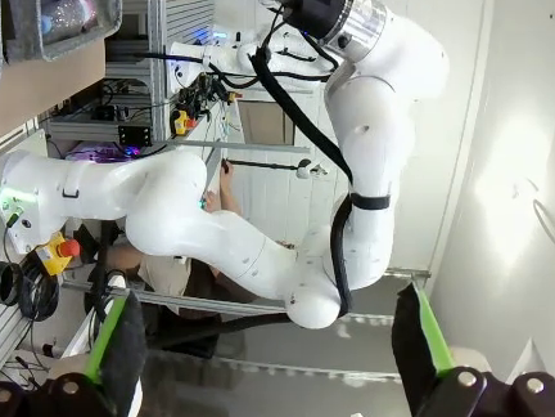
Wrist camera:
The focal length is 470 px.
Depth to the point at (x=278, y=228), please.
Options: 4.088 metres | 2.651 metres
4.088 metres

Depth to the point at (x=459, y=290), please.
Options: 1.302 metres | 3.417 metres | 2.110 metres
3.417 metres

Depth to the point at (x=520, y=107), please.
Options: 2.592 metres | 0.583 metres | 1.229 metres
2.592 metres

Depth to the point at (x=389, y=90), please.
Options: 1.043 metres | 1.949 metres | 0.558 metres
0.558 metres

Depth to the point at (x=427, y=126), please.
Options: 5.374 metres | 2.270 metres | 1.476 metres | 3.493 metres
3.493 metres

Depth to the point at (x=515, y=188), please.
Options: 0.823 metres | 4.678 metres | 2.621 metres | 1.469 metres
2.621 metres

